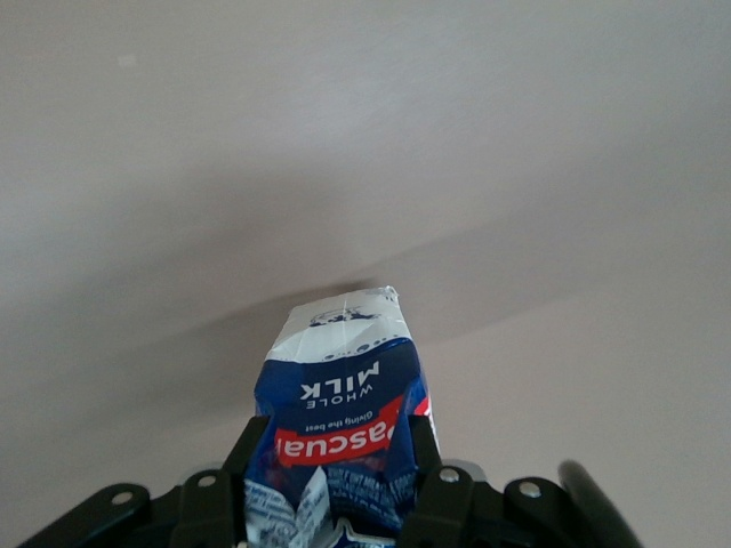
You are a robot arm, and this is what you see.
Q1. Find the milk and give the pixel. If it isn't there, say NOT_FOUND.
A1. (x=343, y=388)

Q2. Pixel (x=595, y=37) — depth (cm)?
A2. 32.0

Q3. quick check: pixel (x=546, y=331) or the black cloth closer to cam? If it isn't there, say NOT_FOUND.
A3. NOT_FOUND

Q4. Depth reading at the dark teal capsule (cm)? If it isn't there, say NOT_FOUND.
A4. NOT_FOUND

